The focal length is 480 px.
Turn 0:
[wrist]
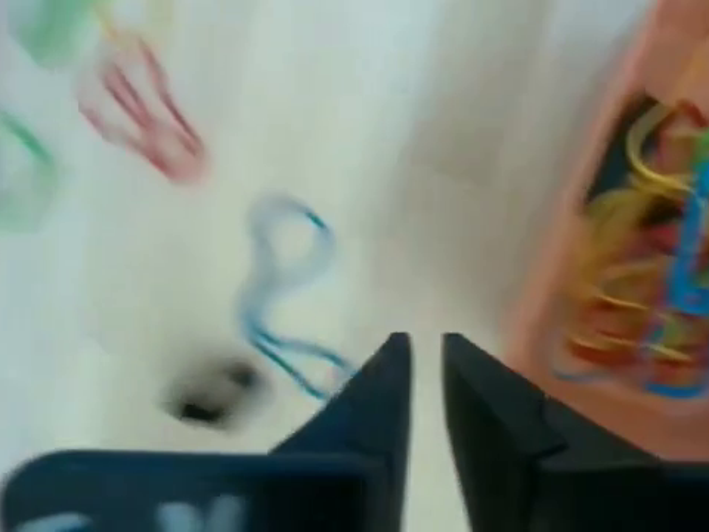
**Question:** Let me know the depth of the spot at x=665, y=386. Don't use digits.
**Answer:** twenty-four centimetres

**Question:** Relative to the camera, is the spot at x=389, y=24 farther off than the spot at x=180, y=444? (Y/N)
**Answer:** N

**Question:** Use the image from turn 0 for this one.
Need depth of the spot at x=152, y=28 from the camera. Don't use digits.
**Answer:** twenty-six centimetres

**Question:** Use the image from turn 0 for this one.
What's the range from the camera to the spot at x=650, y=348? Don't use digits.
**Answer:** twenty-three centimetres

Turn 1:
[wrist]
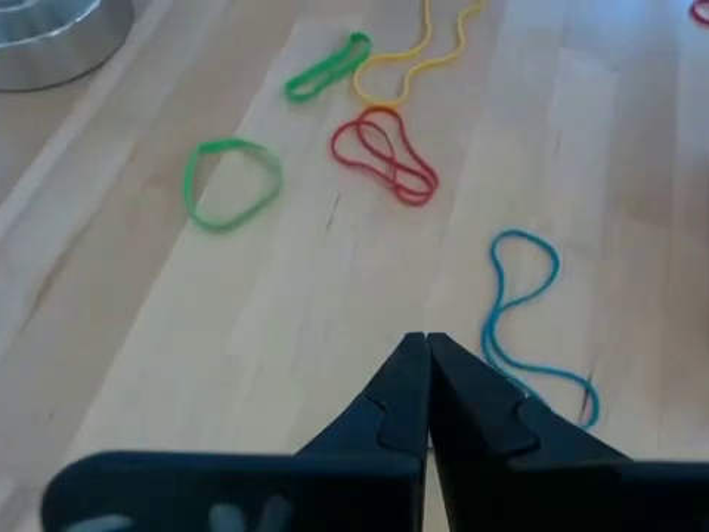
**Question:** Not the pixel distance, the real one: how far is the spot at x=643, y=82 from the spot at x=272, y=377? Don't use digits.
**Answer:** thirty-four centimetres

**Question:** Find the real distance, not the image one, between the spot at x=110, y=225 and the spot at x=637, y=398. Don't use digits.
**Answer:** thirty centimetres

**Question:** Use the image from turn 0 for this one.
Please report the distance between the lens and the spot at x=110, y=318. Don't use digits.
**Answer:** thirty centimetres

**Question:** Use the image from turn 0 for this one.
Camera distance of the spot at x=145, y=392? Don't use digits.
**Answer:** thirty centimetres

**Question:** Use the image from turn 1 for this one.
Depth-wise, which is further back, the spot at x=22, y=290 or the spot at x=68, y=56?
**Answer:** the spot at x=68, y=56

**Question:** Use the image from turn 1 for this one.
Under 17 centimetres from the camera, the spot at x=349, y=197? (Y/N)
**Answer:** N

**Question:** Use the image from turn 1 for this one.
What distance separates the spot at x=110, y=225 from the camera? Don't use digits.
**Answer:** twenty-six centimetres

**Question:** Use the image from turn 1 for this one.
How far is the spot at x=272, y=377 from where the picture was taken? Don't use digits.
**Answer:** twenty-four centimetres

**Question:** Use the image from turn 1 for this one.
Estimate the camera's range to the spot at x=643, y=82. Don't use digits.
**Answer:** thirty-five centimetres

